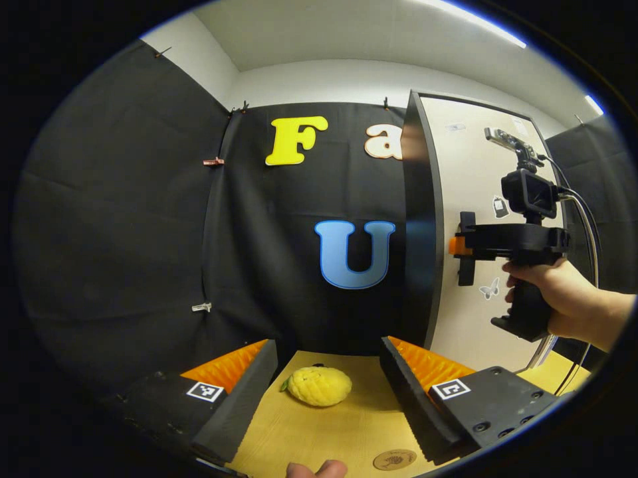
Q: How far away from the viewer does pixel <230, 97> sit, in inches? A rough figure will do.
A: The camera is separated from pixel <230, 97> by 38 inches.
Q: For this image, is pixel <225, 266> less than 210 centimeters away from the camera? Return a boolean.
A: True
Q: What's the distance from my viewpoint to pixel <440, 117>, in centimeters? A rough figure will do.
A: The estimated depth of pixel <440, 117> from the camera is 35 centimeters.
